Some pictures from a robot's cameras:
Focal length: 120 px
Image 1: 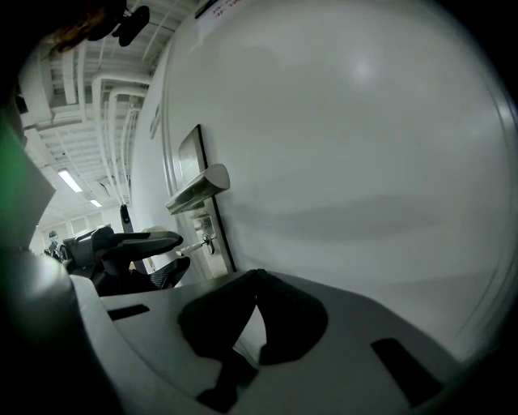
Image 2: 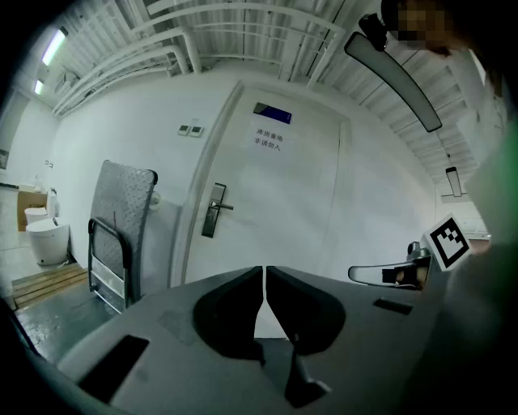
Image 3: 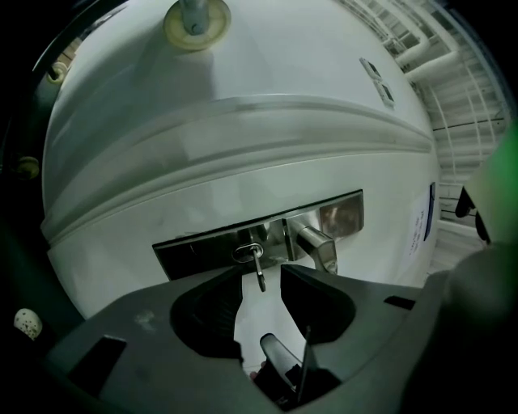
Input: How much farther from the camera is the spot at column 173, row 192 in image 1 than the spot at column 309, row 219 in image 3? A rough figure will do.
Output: 6 inches
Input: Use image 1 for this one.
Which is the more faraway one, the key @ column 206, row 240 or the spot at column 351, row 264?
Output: The key @ column 206, row 240
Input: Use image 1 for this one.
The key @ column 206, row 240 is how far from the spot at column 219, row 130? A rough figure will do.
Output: 7 inches
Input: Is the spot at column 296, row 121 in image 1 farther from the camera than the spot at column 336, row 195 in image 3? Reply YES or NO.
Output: NO
